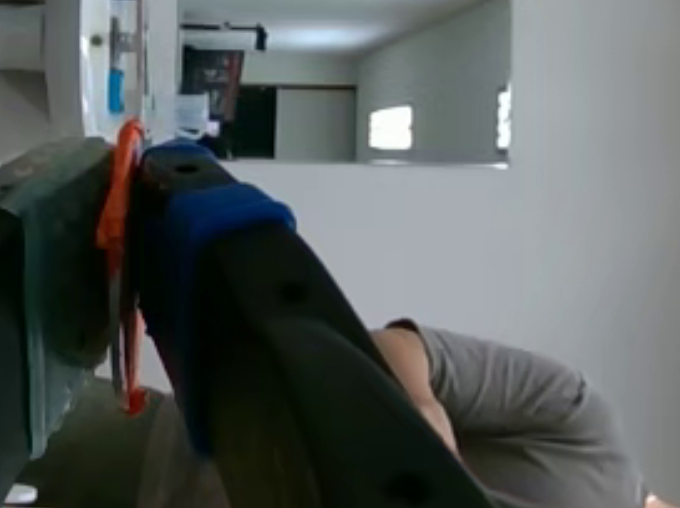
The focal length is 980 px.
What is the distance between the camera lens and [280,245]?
0.097 m

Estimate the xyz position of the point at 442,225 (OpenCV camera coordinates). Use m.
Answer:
(0.256, -0.078, 2.561)

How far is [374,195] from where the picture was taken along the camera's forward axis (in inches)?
99.79

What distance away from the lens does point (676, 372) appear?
2.669 meters

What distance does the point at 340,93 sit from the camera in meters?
2.866

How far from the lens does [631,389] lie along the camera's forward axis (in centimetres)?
266.1

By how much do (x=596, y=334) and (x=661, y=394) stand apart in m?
0.230

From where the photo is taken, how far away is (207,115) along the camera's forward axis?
251.3 centimetres

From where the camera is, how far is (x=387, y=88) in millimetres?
2902

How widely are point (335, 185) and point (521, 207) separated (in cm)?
48.3

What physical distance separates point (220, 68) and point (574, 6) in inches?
37.09

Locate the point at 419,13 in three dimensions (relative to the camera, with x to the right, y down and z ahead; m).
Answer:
(0.231, -0.704, 2.840)

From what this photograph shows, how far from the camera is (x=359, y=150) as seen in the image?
9.548ft

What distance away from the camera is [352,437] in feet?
0.237

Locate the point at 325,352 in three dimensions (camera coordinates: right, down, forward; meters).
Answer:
(-0.001, 0.008, 0.081)

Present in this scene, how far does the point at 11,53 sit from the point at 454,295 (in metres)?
1.266
